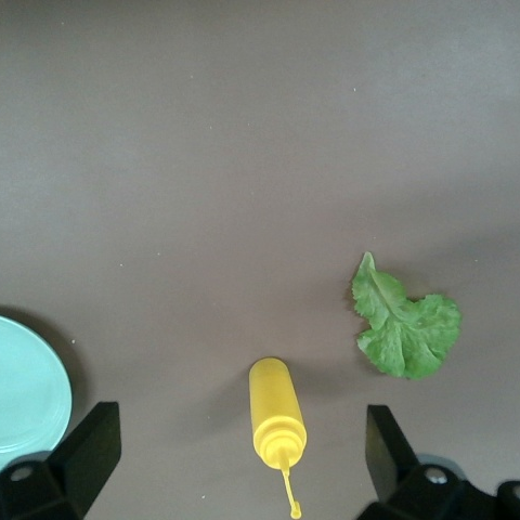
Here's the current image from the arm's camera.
### Quick one: the yellow squeeze bottle relative to the gripper fingertips, in inches, axes x right, y down, z forward?
0.6, 3.6, 7.7

### How is the green lettuce leaf positioned relative to the camera? Give its x, y, z in inches, where the axes are x right, y down, z forward.
6.3, 3.5, 19.6

